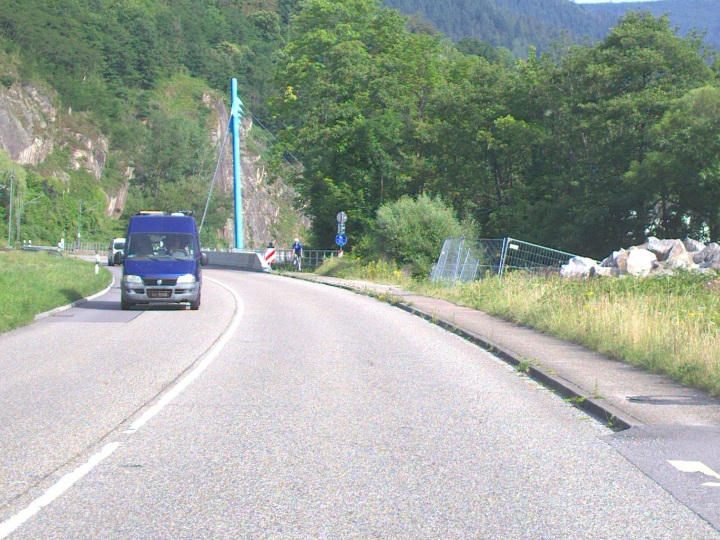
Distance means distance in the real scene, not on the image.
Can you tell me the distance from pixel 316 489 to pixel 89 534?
7.66 ft

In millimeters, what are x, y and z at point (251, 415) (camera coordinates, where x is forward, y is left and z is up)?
(18375, 1027, -1375)

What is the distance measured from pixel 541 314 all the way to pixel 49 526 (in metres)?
26.1

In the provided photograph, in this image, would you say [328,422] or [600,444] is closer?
[600,444]

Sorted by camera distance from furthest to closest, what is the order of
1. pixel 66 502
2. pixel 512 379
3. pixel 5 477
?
1. pixel 512 379
2. pixel 5 477
3. pixel 66 502

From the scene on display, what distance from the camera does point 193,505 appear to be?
468 inches

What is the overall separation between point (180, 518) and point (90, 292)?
42.3 meters

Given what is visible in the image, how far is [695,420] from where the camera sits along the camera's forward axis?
55.4 feet

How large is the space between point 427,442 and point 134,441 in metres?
2.41

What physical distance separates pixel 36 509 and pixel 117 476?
167cm

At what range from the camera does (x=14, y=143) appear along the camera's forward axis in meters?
39.8

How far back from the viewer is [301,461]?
1435cm

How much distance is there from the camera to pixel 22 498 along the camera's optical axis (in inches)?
482

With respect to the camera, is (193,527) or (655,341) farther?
(655,341)

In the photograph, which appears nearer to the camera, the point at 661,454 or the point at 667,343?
the point at 661,454

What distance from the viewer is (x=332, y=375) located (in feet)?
78.7

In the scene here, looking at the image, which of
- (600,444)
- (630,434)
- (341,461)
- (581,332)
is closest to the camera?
(341,461)

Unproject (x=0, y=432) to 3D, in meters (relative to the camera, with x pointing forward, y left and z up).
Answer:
(16.68, 3.09, -1.39)

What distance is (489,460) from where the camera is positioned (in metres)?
14.4

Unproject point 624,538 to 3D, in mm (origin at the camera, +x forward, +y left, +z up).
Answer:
(10452, -1438, -1455)

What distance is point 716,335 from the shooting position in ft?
74.1

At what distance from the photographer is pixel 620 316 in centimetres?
2916

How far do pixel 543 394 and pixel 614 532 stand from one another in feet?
33.6
